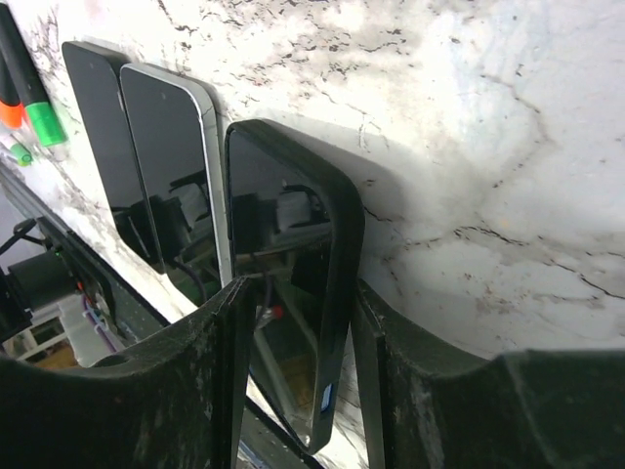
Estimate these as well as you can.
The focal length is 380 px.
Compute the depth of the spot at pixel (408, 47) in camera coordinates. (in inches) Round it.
Roughly 4 in from the viewpoint.
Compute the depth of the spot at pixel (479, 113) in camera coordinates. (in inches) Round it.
Roughly 4 in from the viewpoint.
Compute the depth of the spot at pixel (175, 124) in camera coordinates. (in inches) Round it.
Roughly 7 in from the viewpoint.
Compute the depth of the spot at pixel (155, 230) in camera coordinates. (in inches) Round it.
Roughly 10 in from the viewpoint.
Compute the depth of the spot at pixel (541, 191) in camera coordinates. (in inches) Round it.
Roughly 4 in from the viewpoint.
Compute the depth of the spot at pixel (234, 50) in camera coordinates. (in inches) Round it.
Roughly 6 in from the viewpoint.
